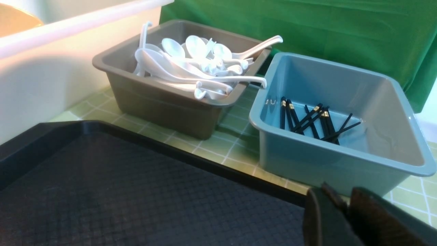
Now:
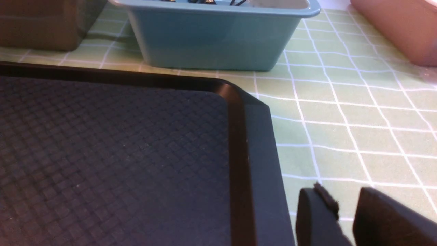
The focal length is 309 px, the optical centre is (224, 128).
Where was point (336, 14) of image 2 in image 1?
out of view
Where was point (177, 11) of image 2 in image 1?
[302, 142]
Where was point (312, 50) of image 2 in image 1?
[419, 191]
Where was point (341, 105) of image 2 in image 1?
out of view
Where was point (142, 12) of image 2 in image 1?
[273, 135]
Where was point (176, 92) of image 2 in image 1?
[282, 203]
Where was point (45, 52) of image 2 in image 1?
[186, 136]
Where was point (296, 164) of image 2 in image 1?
out of view
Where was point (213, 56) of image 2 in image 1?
[320, 178]
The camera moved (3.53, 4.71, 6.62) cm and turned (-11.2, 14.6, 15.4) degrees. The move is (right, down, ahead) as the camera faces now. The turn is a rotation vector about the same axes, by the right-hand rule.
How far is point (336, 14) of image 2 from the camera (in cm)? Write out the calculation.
In image 1: out of view, so can't triangulate
Estimated depth ≈ 54.1 cm
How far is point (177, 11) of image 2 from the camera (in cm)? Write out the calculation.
In image 1: (302, 142)
Lens distortion: small
Without the rotation = (302, 142) rotated by (11.2, -14.6, -15.4) degrees = (216, 72)
Disparity in y = 72 − 11 = 61 px
Pixels from centre = 72 − 128 = -56 px
Depth = (focal length × move down − pixels from centre × move ahead) / disparity = (309 × 4.71 − (-56) × 6.62) / 61 = (1455.39 − (-370.72)) / 61 = 1826.11 / 61 = 29.9 cm
